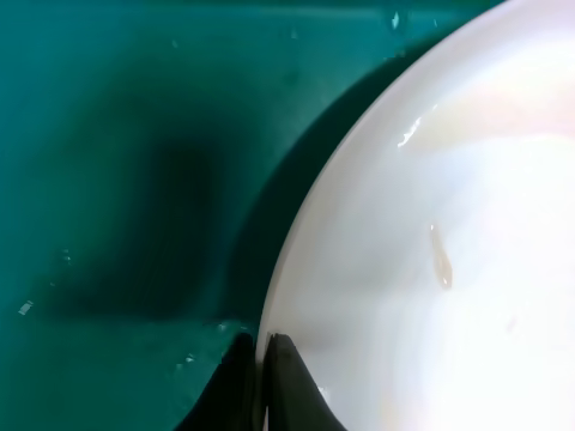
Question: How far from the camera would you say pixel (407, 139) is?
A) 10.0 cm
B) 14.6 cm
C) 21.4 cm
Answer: A

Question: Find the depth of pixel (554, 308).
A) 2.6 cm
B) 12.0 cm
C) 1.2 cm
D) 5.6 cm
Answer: B

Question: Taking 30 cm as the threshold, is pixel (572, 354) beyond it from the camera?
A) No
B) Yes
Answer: A

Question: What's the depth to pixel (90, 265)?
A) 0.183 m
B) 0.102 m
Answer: B

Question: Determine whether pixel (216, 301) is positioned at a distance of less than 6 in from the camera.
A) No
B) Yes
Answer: B

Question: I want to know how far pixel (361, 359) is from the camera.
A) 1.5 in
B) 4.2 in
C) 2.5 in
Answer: B

